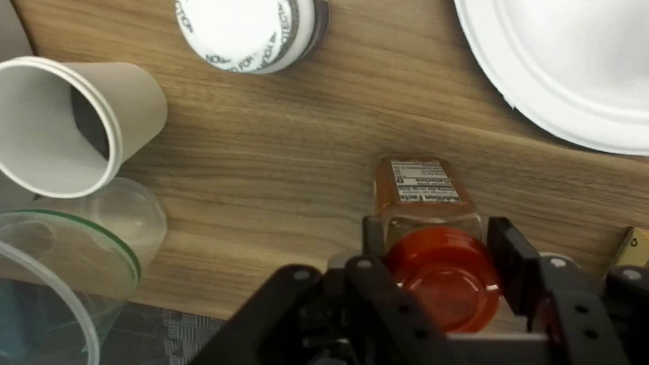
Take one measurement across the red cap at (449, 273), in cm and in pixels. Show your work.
True size ≈ 4.1 cm
Opposite edges: (411, 232), (491, 318)
Size in the image = √((491 - 411)² + (318 - 232)²) = 117 px
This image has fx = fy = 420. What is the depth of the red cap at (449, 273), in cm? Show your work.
Depth = focal length · true size / size in the image = 420 · 4.1 / 117 = 14.7 cm
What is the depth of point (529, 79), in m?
0.204
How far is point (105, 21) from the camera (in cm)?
22.0
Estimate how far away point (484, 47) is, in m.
0.198
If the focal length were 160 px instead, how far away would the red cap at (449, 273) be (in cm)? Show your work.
Depth = focal length · true size / size in the image = 160 · 4.1 / 117 = 5.6 cm
